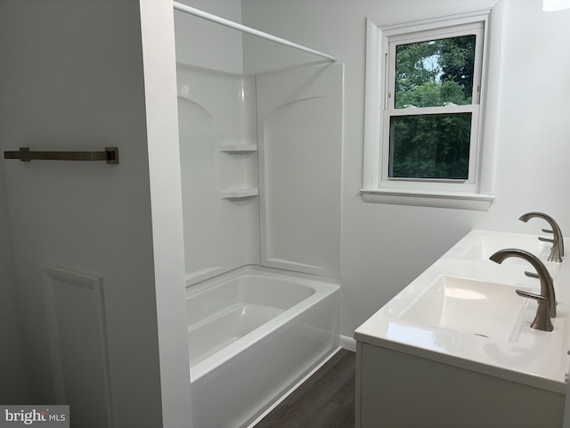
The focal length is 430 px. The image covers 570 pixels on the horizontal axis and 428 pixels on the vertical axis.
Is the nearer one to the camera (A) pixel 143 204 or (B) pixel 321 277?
(A) pixel 143 204

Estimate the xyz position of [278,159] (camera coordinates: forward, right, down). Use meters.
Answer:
(3.06, -0.05, -0.39)

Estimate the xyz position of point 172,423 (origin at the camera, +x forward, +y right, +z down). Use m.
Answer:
(1.51, -0.40, 0.74)

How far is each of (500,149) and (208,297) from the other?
6.56ft

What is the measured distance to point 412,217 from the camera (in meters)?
2.60

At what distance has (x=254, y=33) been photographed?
2.22m

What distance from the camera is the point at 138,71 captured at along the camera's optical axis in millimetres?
1286

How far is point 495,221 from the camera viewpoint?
2.36 metres

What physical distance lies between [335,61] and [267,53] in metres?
0.53

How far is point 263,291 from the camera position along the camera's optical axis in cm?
313

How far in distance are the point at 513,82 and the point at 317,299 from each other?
163 centimetres

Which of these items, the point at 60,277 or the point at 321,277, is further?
the point at 321,277

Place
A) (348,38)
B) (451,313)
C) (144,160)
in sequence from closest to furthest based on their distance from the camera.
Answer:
(144,160), (451,313), (348,38)

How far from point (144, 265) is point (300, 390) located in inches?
57.2

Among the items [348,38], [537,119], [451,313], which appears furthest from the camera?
[348,38]

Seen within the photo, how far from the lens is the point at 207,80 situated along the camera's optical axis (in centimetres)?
283

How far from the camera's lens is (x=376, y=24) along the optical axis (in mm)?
2559

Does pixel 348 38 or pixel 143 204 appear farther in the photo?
pixel 348 38

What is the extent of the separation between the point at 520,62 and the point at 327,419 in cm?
207

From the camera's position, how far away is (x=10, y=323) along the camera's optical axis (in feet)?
6.03

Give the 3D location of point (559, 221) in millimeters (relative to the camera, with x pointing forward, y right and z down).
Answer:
(2195, 1411, 39)

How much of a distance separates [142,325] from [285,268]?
1.78m

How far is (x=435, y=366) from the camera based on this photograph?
1.11 m
